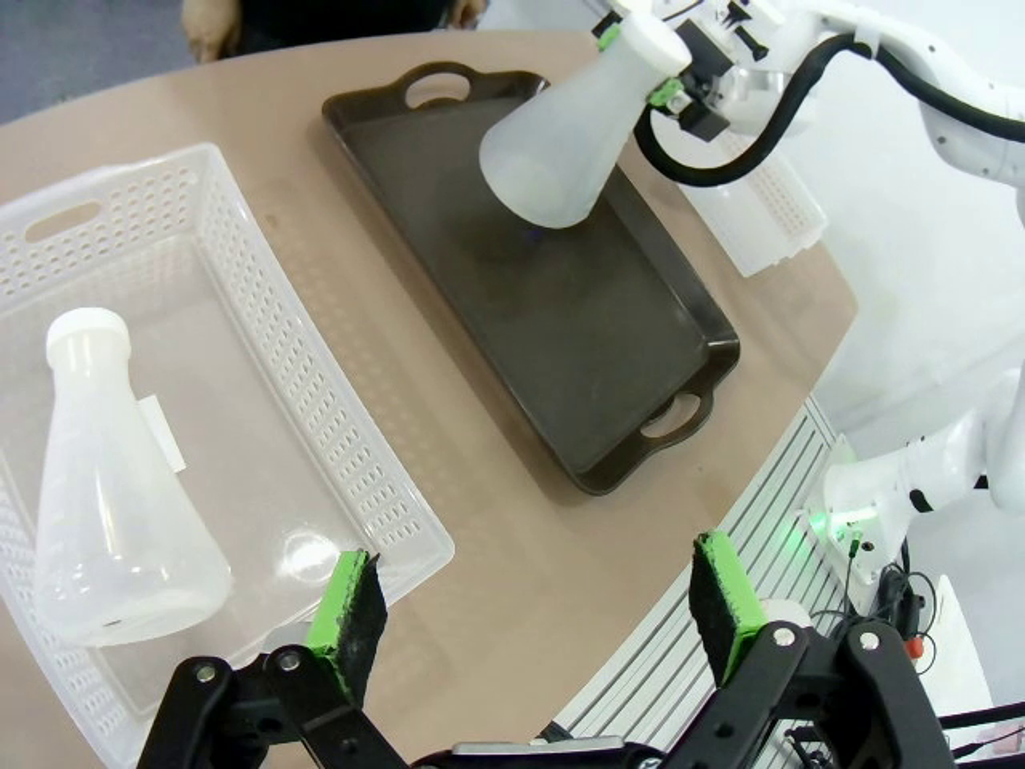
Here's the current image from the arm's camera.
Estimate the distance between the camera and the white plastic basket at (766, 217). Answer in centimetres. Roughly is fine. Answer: 62
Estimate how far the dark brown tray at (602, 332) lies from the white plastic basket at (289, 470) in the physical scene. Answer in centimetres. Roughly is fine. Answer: 30
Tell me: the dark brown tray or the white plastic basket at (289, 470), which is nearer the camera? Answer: white plastic basket
